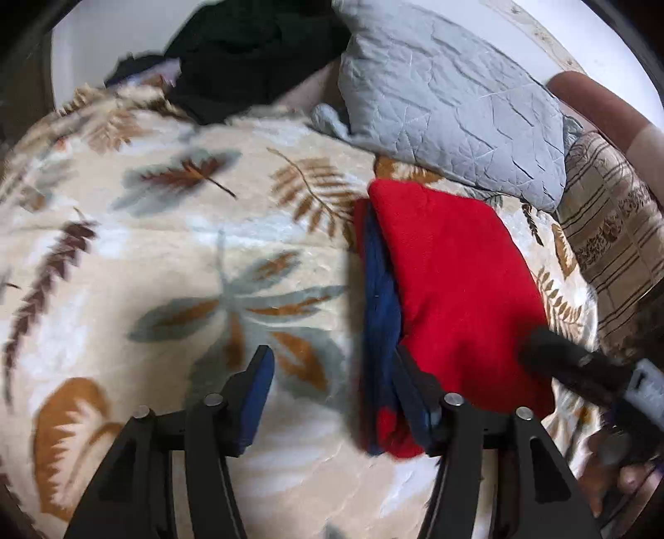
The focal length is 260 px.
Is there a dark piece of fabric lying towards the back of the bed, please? Yes, there is a dark piece of fabric towards the back of the bed.
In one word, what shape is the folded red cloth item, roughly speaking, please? Rectangular
Need depth of the folded red knit garment near (452,290) from the camera. Give it in centimeters. A rough figure will do. Number only. 17
Please determine how far apart pixel (128,276) and the grey quilted pillow near (452,100) are. Give it in centimeters. A rough figure will do. Number only. 47
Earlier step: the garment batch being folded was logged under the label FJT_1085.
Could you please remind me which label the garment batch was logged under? It was FJT_1085.
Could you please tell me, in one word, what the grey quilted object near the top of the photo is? Pillow
